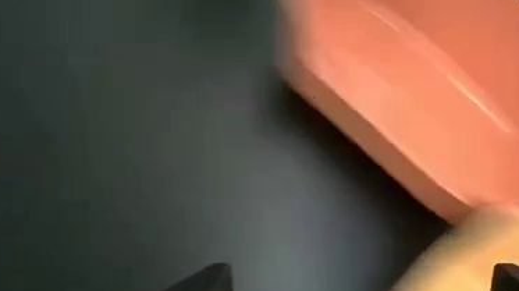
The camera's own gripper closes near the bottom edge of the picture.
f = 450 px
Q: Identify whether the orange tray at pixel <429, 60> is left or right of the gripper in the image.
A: Right.
